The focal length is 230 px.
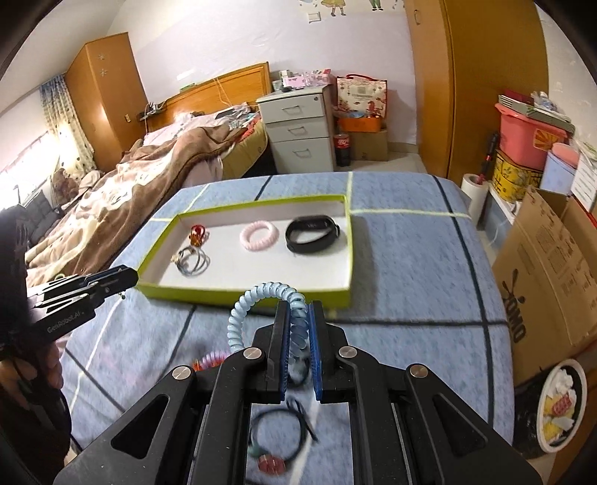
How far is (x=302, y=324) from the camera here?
119 mm

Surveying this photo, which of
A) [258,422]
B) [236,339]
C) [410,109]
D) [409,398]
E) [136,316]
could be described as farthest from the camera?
[410,109]

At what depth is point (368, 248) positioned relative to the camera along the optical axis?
0.260 m

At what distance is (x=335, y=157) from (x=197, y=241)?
132.9 centimetres

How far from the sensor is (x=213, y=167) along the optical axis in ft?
3.050

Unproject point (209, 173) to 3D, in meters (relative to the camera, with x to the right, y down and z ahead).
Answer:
(-0.370, -0.325, 0.881)

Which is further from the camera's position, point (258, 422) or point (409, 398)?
point (258, 422)

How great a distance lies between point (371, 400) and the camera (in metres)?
0.050

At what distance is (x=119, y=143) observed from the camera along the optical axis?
60.69 inches

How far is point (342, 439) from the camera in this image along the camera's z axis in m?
0.128

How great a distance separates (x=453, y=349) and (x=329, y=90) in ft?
5.133

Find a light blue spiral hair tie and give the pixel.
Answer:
[258,295]

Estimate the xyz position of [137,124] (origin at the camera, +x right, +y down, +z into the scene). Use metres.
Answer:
(-1.637, -1.300, 1.671)

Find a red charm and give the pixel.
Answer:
(272, 464)

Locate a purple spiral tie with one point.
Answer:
(213, 360)

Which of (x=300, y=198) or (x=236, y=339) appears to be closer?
(x=236, y=339)

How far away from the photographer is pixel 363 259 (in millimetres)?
250

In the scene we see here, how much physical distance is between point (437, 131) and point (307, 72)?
1047mm

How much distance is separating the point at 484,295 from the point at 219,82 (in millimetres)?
2040

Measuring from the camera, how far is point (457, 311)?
17.7cm
